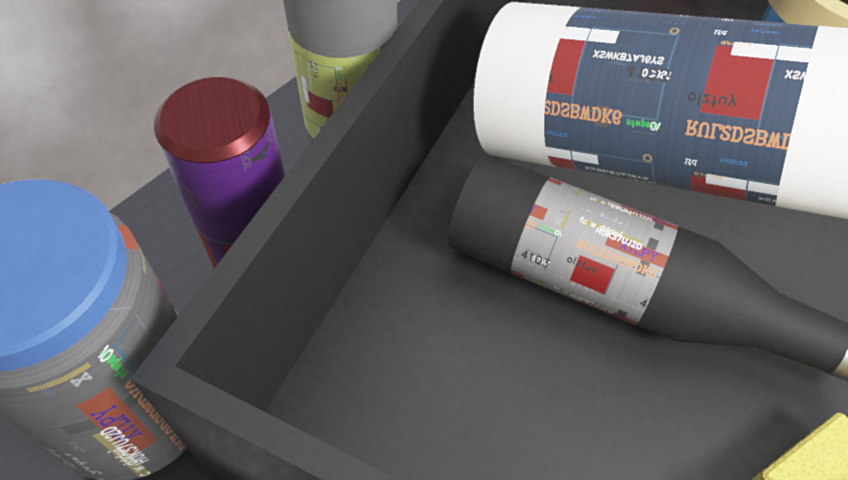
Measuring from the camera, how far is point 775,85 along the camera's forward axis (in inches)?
12.62

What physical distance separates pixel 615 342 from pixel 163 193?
0.982ft

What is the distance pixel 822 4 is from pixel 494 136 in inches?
9.59

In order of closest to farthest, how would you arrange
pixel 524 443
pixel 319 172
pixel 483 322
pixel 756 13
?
pixel 319 172 < pixel 524 443 < pixel 483 322 < pixel 756 13

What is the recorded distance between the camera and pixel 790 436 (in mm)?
386

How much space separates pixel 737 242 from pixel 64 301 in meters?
0.381

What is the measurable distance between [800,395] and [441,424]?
19.9 centimetres

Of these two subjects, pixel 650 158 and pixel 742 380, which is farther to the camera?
pixel 742 380

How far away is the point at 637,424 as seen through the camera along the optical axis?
0.388 m

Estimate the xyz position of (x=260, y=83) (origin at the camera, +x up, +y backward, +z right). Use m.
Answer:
(0.203, -0.934, -0.212)

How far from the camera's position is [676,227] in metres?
0.393

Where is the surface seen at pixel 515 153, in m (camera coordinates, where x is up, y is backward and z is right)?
(0.049, -0.405, 0.051)

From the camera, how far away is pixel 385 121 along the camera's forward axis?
1.271ft

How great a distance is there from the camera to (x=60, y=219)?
27.7cm

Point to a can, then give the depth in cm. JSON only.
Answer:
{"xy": [220, 156], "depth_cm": 32.0}

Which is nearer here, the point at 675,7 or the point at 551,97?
the point at 551,97

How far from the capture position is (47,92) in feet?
2.294

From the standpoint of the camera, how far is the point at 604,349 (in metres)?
0.412
